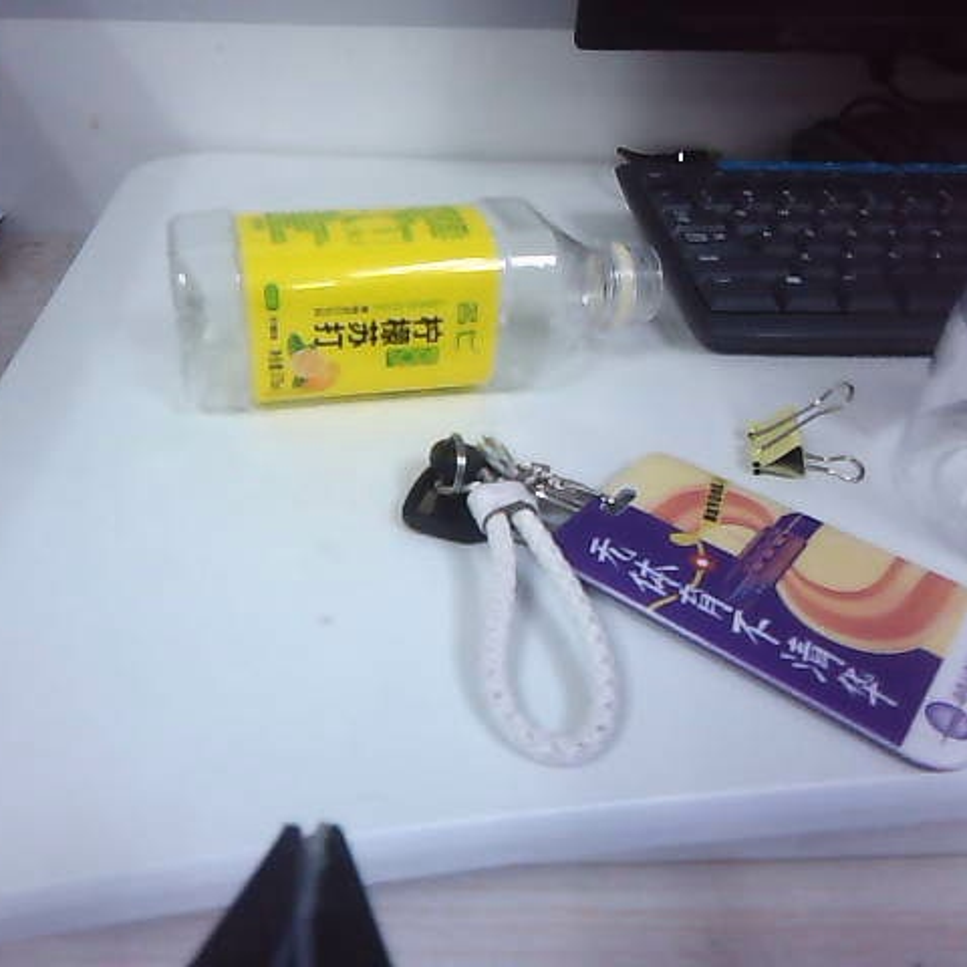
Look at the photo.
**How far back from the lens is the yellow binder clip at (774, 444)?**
about 30.3 cm

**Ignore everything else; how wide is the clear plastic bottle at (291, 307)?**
about 6.1 cm

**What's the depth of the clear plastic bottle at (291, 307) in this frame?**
about 29.0 cm

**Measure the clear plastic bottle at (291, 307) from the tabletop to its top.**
about 5.9 cm

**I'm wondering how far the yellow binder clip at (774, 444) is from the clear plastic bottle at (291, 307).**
about 16.5 cm

